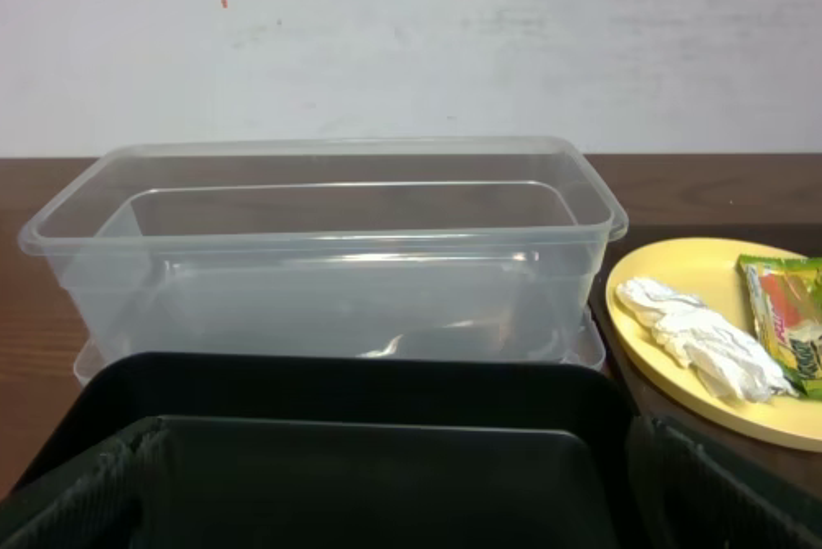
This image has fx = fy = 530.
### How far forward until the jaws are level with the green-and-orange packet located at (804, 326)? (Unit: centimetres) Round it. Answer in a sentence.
Projected onto the approach axis, the distance from the fingertips to the green-and-orange packet located at (804, 326) comes to 21 cm.

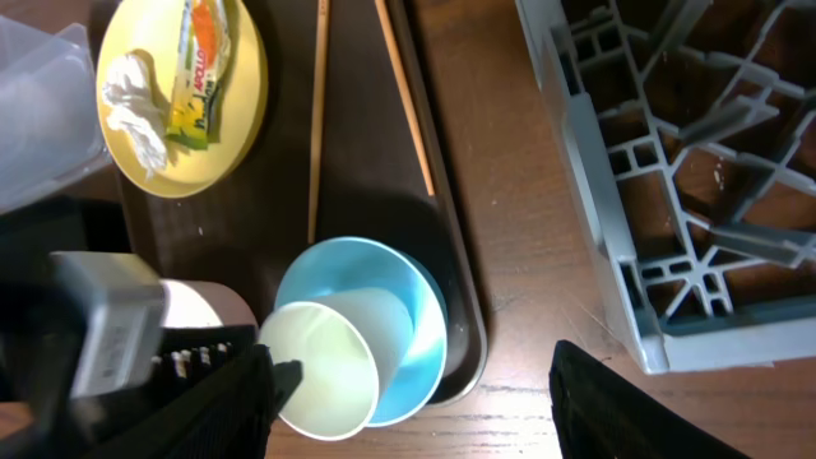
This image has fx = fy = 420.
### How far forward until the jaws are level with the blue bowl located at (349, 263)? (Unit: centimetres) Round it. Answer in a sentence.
Projected onto the approach axis, the distance from the fingertips to the blue bowl located at (349, 263) comes to 17 cm.

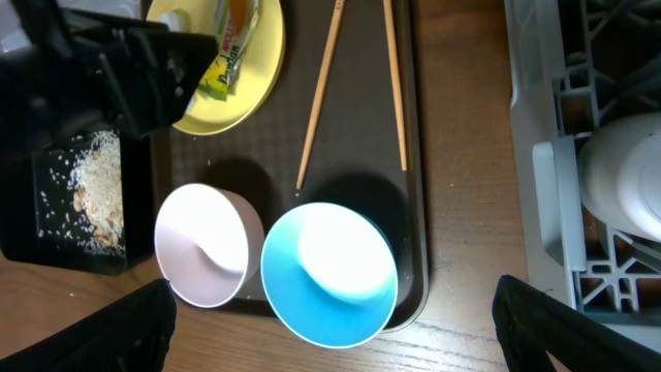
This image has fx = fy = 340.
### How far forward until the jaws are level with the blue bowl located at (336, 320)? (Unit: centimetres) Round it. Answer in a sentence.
Projected onto the approach axis, the distance from the fingertips to the blue bowl located at (336, 320) comes to 15 cm.

